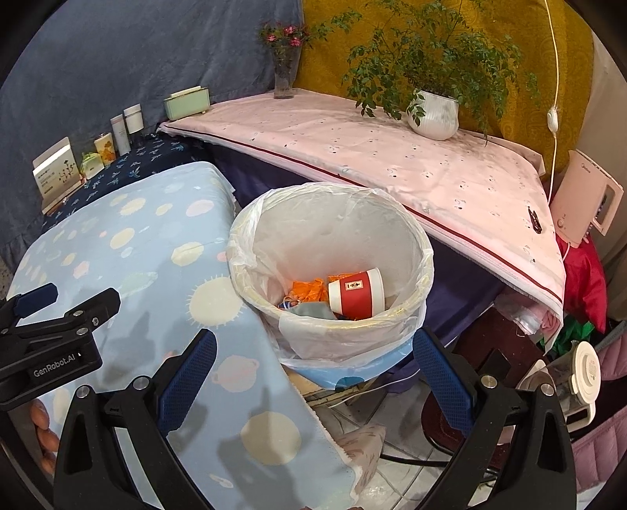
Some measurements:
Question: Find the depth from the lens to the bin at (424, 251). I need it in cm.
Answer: 27.0 cm, roughly.

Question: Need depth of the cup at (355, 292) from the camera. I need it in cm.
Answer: Estimated at 37.6 cm.

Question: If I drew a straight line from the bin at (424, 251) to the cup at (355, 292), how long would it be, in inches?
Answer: Approximately 5.5 in.

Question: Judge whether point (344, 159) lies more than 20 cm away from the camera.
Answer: Yes

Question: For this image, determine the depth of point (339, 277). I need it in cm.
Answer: Estimated at 44.3 cm.

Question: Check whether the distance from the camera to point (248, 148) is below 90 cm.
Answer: Yes

